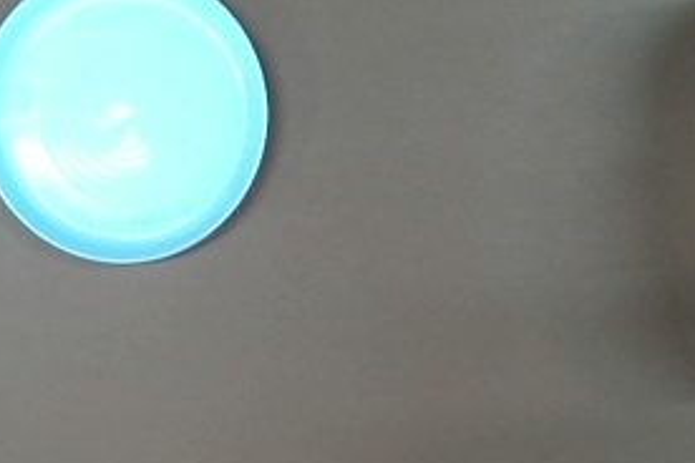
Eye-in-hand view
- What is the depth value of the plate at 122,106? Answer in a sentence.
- In camera coordinates, the plate at 122,106 has a depth of 63 cm.
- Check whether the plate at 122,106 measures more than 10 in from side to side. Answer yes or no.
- no
